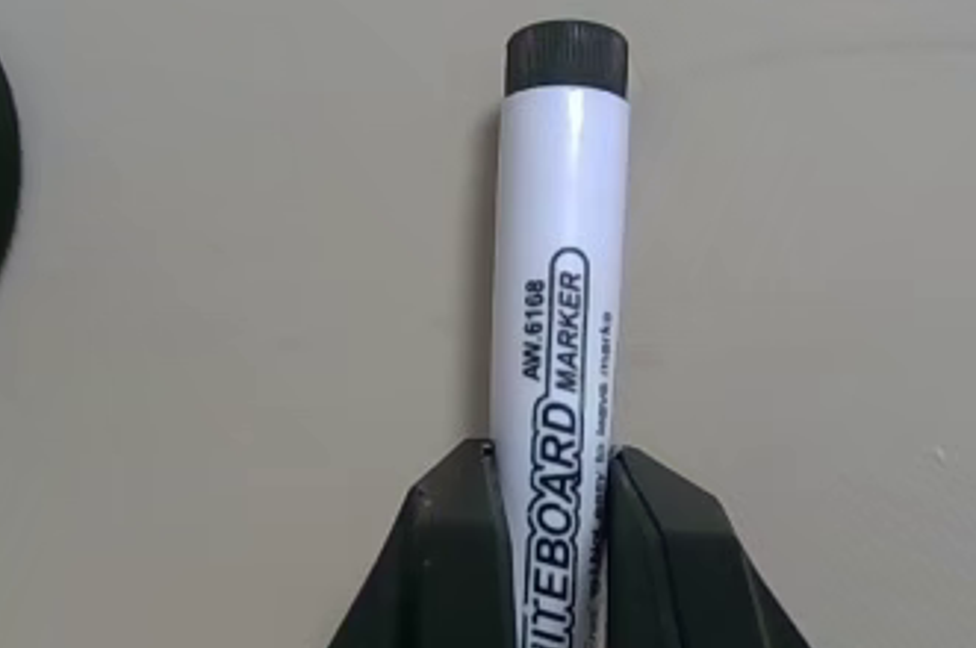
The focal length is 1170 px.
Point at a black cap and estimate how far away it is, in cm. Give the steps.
Location: (564, 51)
Edge pixels: (509, 55), (627, 61)
Apparent size = sqrt((627 - 509)**2 + (61 - 55)**2) = 118 px
Real size ~ 1.3 cm
Depth = focal length * real size / apparent size = 1170 * 1.3 / 118 = 12.9 cm
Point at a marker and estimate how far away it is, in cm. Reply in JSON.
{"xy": [564, 110], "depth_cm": 12.9}
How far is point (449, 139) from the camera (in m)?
0.141
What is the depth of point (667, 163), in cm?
13.7
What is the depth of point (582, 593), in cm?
11.9
